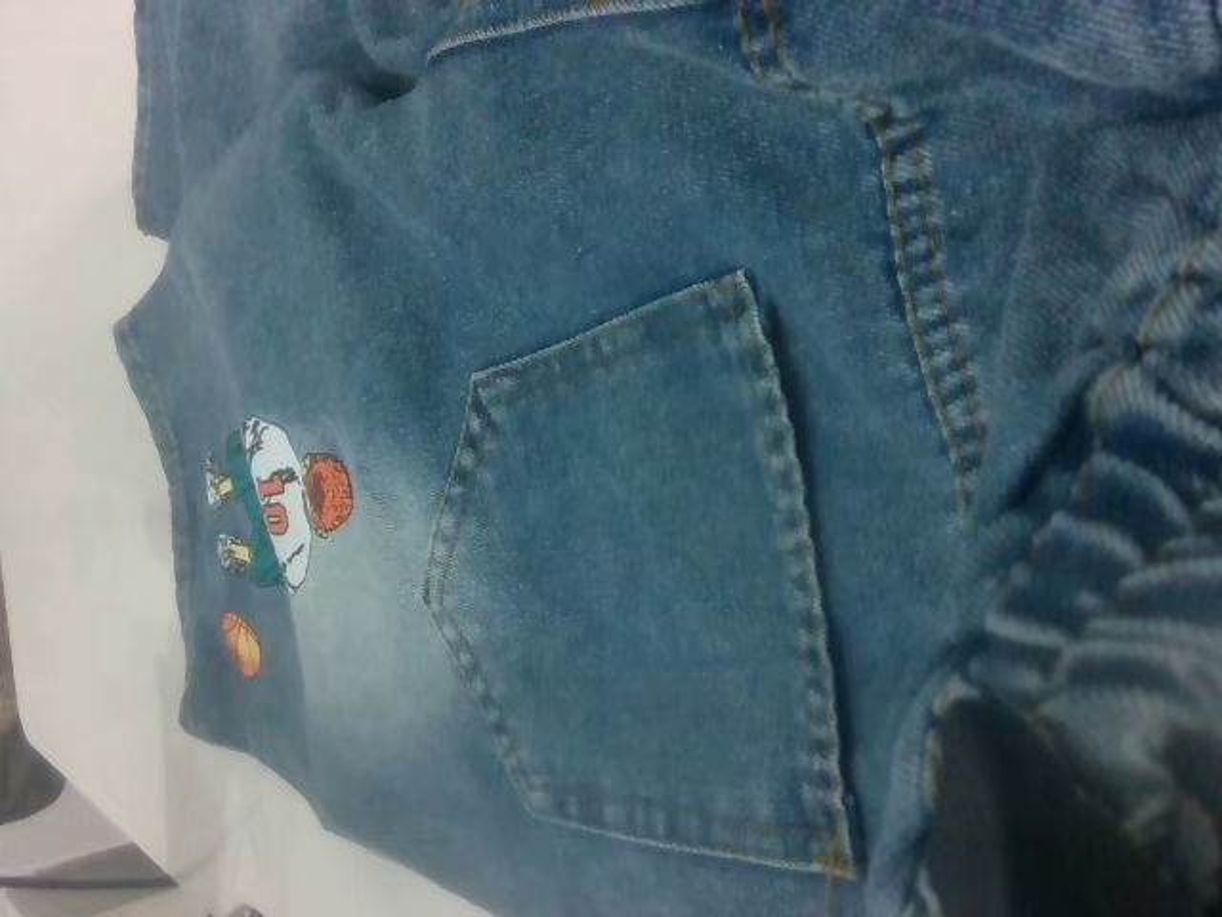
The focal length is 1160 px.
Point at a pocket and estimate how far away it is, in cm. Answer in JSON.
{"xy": [621, 587], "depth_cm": 25.7}
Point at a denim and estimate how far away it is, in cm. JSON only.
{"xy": [745, 358], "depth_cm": 22.1}
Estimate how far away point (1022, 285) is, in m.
0.17
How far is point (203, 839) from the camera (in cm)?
53.7
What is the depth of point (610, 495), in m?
0.26
